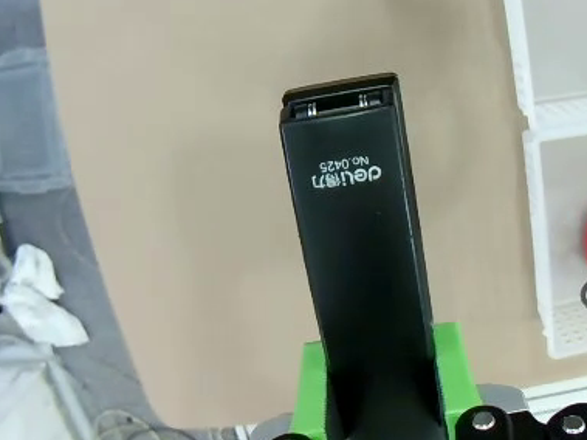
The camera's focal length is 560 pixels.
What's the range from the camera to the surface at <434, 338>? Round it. 14 cm
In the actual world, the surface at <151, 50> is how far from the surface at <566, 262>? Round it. 45 cm
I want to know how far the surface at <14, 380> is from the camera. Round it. 164 cm
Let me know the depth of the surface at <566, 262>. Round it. 51 cm
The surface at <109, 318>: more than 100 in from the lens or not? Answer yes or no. No
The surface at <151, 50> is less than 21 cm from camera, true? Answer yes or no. No
